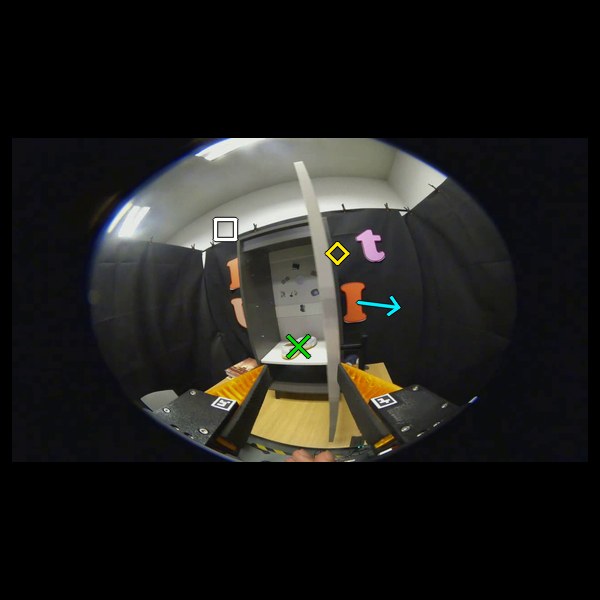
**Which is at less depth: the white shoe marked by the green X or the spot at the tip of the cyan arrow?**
The white shoe marked by the green X.

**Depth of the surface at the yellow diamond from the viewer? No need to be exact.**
80 cm.

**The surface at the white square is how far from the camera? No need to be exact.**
109 cm.

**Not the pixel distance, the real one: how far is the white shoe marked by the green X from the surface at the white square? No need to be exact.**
138 cm.

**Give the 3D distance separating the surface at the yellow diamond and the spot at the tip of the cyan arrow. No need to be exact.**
52 cm.

